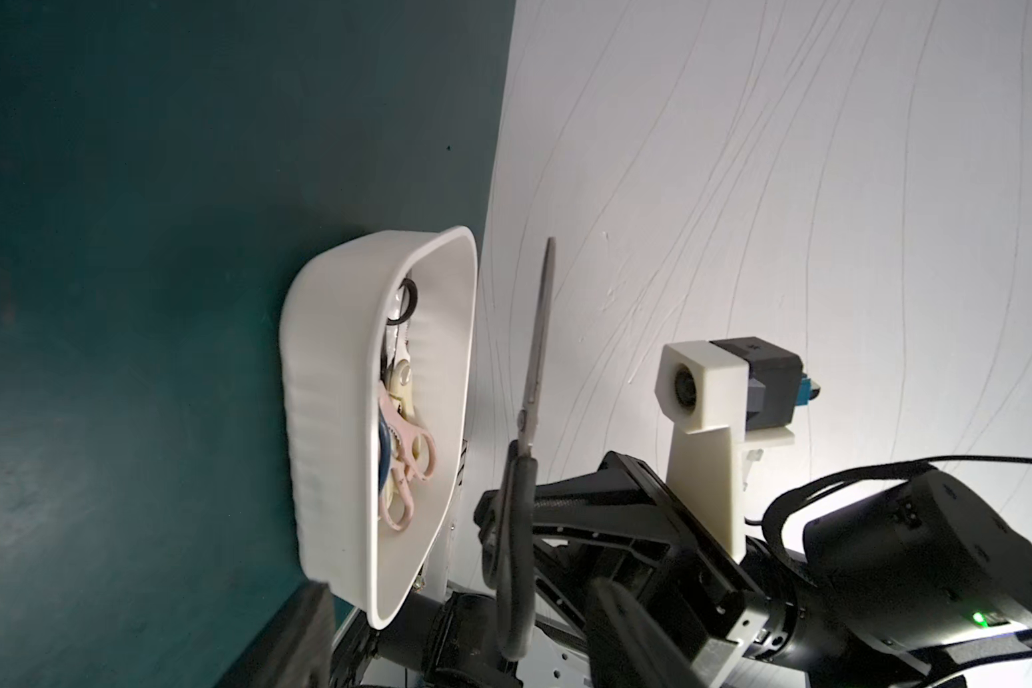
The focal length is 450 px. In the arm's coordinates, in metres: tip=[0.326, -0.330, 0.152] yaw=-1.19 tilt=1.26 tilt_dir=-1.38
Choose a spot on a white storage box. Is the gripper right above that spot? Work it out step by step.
White storage box: at (364, 559)
Spot straight below the gripper: (6, 444)
Gap right in the picture: about 0.070 m
Gap up in the picture: about -0.143 m
Picture right, in the arm's axes = (cos(yaw), sin(yaw)) = (cos(-1.19), sin(-1.19)) = (0.372, -0.928)
Picture up, in the arm's axes = (-sin(yaw), cos(yaw)) = (0.928, 0.372)
Move = gap right * picture right + gap up * picture up = 0.070 * (0.372, -0.928) + (-0.143) * (0.928, 0.372) = (-0.107, -0.118) m
Target = tip + move = (0.326, -0.330) + (-0.107, -0.118) = (0.219, -0.448) m
Length of the move = sqrt((-0.107)^2 + (-0.118)^2) = 0.159 m
Lined up (within 0.02 m)? 0.159 >= 0.02, so no
